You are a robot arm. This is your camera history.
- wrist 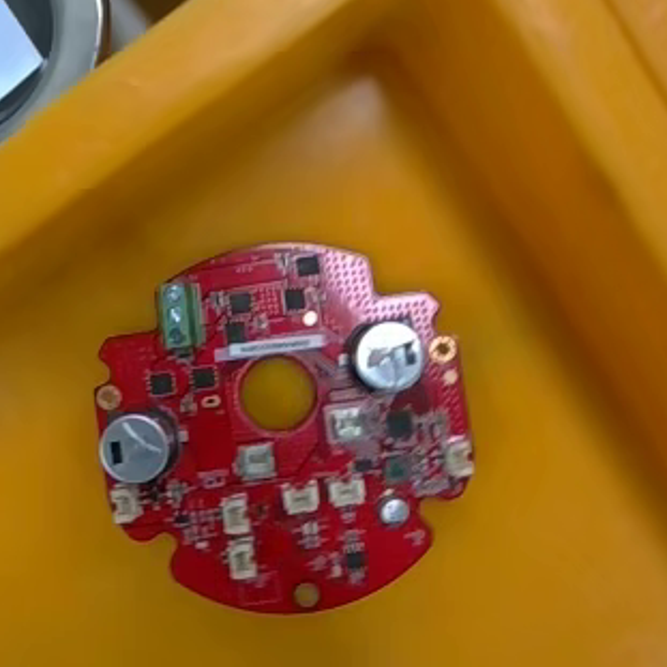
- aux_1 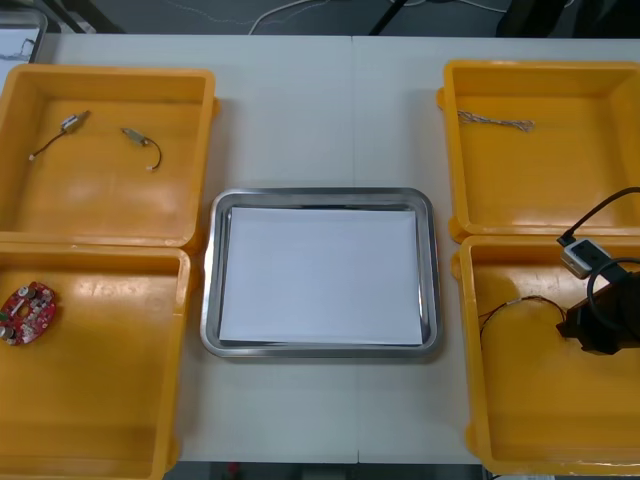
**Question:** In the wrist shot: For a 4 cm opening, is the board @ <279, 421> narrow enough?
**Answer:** No

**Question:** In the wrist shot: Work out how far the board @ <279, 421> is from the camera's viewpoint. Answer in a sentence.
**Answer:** The board @ <279, 421> appears at a camera distance of 21.3 cm.

